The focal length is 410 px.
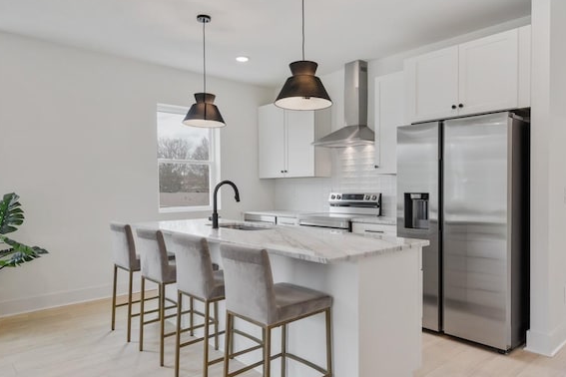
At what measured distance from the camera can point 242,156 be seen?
18.9ft

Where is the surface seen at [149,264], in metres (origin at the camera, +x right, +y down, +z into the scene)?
(-0.97, 0.55, 2.96)

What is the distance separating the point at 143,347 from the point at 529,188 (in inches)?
126

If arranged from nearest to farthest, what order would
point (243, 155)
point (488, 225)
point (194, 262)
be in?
point (194, 262)
point (488, 225)
point (243, 155)

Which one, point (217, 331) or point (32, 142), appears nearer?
point (217, 331)

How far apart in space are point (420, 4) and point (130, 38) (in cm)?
274

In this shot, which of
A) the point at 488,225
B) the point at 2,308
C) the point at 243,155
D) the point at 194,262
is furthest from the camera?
the point at 243,155

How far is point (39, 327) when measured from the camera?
363 centimetres

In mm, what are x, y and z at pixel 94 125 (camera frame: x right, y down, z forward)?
(-2044, -688, 4438)

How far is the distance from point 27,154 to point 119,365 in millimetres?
2396

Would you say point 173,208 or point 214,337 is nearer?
point 214,337

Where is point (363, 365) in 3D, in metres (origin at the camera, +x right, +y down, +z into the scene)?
(0.42, 0.91, 2.10)

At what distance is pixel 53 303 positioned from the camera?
418 cm

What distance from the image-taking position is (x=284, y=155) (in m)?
5.49

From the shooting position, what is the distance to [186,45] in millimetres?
4217

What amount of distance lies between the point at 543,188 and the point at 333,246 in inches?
71.0

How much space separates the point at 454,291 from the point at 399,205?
0.83m

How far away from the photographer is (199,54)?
4505 mm

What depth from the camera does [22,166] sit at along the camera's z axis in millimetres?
4005

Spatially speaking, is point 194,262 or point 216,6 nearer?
point 194,262

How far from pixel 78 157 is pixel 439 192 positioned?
3618 mm

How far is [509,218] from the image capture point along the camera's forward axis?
9.50ft

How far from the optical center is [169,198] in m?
5.15
